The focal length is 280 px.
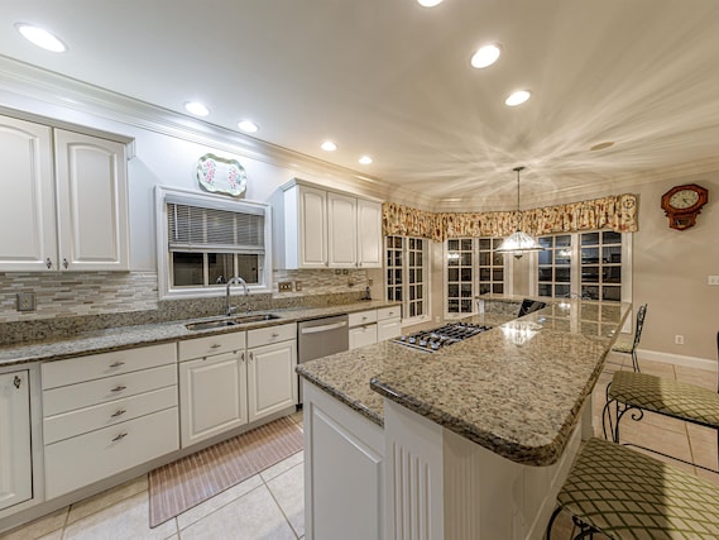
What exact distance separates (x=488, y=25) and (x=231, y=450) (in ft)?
10.4

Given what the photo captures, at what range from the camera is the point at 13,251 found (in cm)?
161

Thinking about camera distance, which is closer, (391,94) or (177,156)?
(391,94)

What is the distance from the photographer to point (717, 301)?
3.41 m

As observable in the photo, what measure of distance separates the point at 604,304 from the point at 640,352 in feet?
8.66

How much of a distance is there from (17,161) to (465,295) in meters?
5.46

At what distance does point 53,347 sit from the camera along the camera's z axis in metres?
1.64

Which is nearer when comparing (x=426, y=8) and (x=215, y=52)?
(x=426, y=8)

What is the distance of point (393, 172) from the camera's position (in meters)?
3.74

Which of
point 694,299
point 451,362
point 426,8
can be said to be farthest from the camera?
point 694,299

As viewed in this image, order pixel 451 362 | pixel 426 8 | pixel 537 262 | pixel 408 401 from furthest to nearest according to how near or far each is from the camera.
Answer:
pixel 537 262
pixel 426 8
pixel 451 362
pixel 408 401

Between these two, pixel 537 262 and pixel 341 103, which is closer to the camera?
pixel 341 103

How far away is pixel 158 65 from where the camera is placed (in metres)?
1.76

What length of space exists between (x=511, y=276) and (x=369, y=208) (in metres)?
3.02

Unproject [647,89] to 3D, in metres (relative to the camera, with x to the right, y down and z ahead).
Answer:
(2.01, -1.26, 1.95)

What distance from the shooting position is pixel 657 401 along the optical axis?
155 cm

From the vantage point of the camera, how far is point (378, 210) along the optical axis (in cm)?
374

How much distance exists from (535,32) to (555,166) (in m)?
2.43

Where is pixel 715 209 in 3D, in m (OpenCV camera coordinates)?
(4.31, -0.73, 3.38)

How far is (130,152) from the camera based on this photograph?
6.56 ft

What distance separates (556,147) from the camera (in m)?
2.92

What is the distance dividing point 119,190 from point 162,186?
1.38ft

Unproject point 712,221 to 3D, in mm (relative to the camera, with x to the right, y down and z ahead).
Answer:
(4296, -585, 3408)
